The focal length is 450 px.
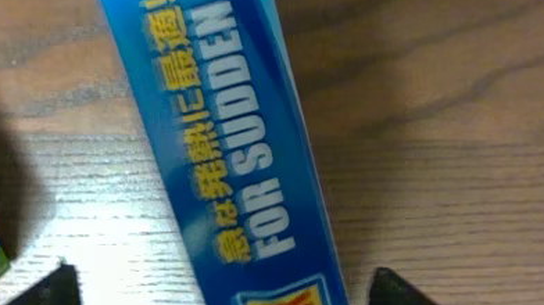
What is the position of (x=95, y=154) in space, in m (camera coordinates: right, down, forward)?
(-0.070, 0.001, 0.172)

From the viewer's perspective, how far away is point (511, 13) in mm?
164

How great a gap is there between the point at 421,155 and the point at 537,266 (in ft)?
0.21

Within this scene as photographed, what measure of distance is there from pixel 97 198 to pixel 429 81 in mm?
135

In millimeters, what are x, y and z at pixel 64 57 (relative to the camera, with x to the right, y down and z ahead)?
(-79, -36, 162)

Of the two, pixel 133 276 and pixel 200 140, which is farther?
pixel 133 276

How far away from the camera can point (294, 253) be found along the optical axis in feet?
0.23

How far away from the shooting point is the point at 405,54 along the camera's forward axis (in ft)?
0.55

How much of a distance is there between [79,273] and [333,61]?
134 mm

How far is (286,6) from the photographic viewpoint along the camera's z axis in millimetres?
161

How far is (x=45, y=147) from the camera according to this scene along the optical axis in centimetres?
17.0

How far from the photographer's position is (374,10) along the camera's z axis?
0.16 m

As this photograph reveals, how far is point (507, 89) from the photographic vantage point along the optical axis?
171 millimetres

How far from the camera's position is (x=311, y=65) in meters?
0.17

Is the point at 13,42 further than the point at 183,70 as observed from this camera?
Yes

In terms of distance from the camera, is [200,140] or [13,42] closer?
[200,140]

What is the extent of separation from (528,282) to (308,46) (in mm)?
127

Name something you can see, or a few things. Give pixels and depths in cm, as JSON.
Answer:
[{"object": "blue box", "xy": [215, 99], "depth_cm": 6.5}]
